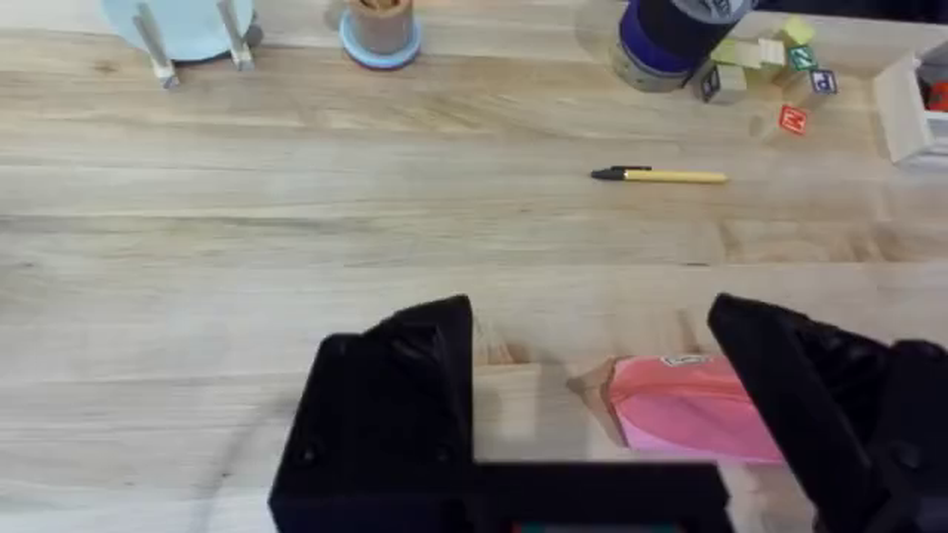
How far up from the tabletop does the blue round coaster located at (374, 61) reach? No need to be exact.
~2cm
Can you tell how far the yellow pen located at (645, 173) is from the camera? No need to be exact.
~54cm
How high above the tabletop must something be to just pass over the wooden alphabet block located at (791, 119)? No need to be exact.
~3cm
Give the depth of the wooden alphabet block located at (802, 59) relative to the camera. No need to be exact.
~59cm
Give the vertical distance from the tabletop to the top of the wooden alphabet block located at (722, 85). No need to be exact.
~3cm
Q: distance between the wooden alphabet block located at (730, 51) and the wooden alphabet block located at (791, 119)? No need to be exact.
~10cm
